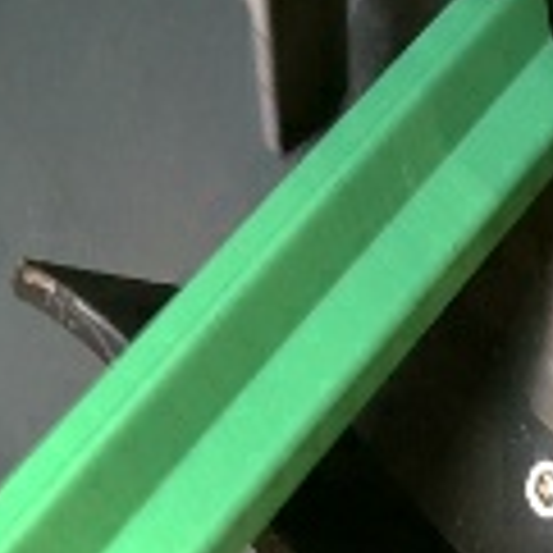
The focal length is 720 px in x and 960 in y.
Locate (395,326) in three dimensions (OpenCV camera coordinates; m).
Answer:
(0.020, 0.006, 0.121)

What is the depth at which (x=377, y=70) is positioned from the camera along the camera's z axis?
0.188 m

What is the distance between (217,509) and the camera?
0.375 feet

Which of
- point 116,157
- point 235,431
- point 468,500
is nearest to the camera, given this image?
point 235,431

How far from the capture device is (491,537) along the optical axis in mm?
155

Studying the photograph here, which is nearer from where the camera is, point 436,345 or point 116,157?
point 436,345

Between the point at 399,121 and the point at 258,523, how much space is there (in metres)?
0.057

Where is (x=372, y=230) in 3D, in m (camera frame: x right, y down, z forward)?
(0.017, -0.006, 0.127)

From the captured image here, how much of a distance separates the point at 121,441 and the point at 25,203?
0.212 m

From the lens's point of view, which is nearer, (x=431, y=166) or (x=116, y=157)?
(x=431, y=166)

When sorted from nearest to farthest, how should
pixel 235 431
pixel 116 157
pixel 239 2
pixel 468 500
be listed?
pixel 235 431 → pixel 468 500 → pixel 239 2 → pixel 116 157

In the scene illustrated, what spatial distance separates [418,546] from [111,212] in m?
0.158

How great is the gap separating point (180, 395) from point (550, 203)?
8.8 cm

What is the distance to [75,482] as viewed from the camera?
0.112 m

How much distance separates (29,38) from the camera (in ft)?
1.026

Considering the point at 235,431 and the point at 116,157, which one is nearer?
the point at 235,431

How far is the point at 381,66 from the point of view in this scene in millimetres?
187

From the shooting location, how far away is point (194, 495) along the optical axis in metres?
0.116

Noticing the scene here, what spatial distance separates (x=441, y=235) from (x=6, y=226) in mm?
235

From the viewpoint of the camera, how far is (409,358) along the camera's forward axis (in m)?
0.174

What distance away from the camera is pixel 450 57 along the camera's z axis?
13.0 centimetres

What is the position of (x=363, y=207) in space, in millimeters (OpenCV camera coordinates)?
(15, -9, 126)

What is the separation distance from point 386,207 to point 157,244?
138 mm
